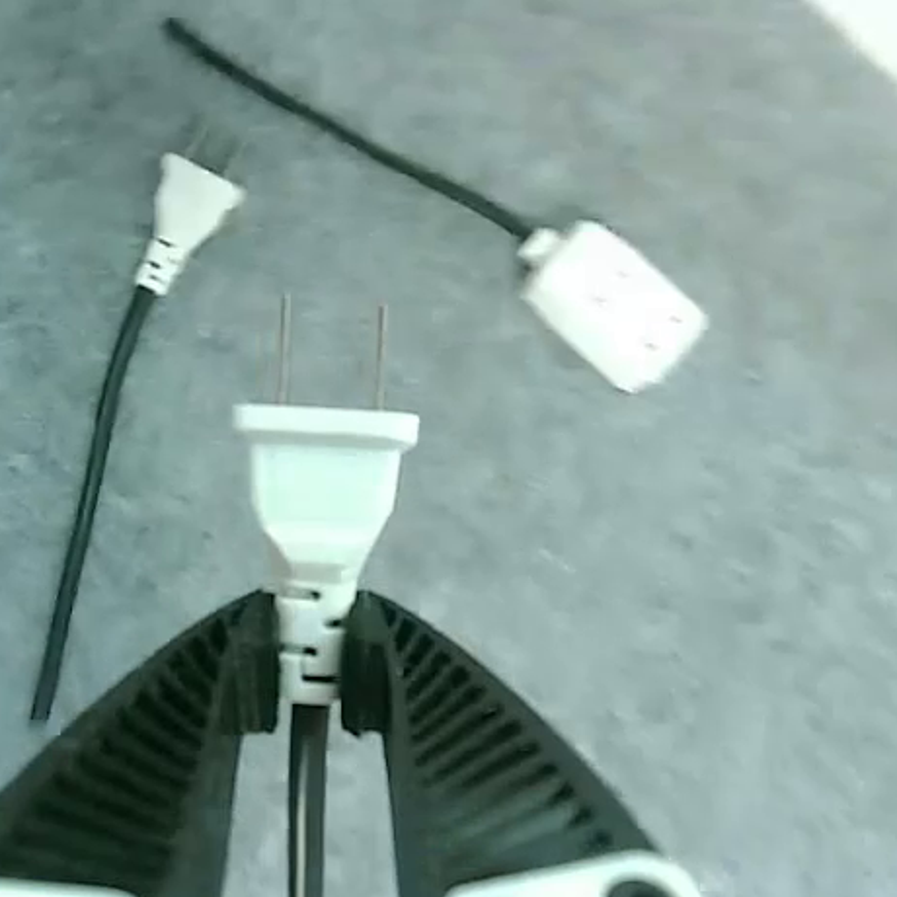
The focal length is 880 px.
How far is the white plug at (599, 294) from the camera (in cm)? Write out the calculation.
Actual span ≈ 6.1 cm
Endpoints: (535, 235), (675, 364)
Span in pixels = √((675 − 535)² + (364 − 235)²) = 190 px
Depth = focal length × actual span ÷ span in pixels = 880 × 6.1 ÷ 190 = 28.3 cm
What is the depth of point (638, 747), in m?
0.270
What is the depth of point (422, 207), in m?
0.280
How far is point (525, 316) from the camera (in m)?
0.281
